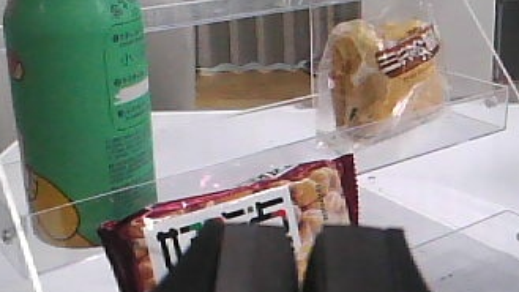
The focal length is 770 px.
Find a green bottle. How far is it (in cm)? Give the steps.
Position in the image: (73, 13)
Opposite edges: (4, 33), (141, 21)
Size in the image = sqrt((141 - 4)^2 + (33 - 21)^2) = 138 px
Real size: about 6.3 cm
Distance from the camera = focal length * real size / size in the image = 770 * 6.3 / 138 = 35.2 cm
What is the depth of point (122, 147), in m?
0.38
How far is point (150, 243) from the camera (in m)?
0.35
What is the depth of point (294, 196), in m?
0.39
